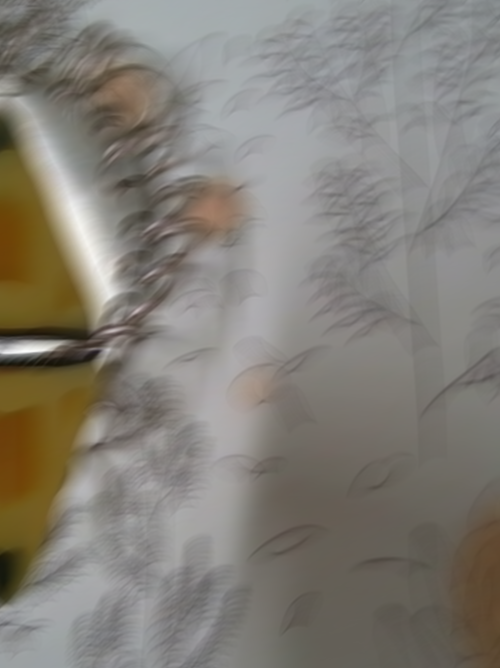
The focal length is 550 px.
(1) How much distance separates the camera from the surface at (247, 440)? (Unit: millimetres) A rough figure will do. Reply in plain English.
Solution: From the lens, the surface at (247, 440) is about 125 mm away.
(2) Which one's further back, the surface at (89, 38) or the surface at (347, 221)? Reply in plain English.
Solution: Comparing the surface at (89, 38) with the surface at (347, 221), the object at greater depth is the surface at (89, 38).
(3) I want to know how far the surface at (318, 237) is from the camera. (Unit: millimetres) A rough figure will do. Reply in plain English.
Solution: The surface at (318, 237) sits 135 mm from the camera.
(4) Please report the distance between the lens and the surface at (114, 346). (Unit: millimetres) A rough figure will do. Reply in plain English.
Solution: The distance from the camera to the surface at (114, 346) is 141 mm.
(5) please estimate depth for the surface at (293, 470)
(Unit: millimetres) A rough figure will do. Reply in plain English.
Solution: The surface at (293, 470) has a depth from the camera of 121 mm.
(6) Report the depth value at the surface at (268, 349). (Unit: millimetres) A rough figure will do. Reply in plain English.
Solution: The surface at (268, 349) lies at roughly 130 mm from the camera.
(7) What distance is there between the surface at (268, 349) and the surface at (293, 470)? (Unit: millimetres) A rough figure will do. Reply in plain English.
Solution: The direct distance between the surface at (268, 349) and the surface at (293, 470) works out to 28 mm.
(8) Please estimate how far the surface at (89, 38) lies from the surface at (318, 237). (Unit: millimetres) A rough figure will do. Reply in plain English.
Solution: The direct distance between the surface at (89, 38) and the surface at (318, 237) works out to 104 mm.
